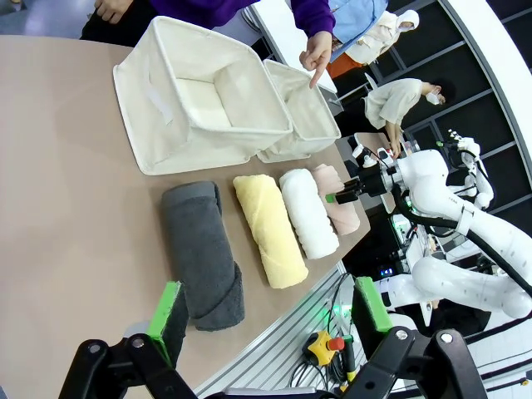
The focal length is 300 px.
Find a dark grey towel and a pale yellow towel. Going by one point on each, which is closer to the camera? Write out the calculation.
Dark grey towel: pixel (208, 270), depth ~ 38.4 cm
Pale yellow towel: pixel (259, 195), depth ~ 54.6 cm
Comparison: 38.4 < 54.6
Answer: dark grey towel
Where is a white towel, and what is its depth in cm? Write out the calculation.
Location: (305, 208)
Edges: (290, 170), (325, 256)
Apparent size = sqrt((325 - 290)**2 + (256 - 170)**2) = 93 px
Physical size ~ 20.8 cm
Depth = focal length * physical size / apparent size = 300 * 20.8 / 93 = 67.1 cm
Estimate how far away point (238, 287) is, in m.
0.405
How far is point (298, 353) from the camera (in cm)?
76.6
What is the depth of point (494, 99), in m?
3.157
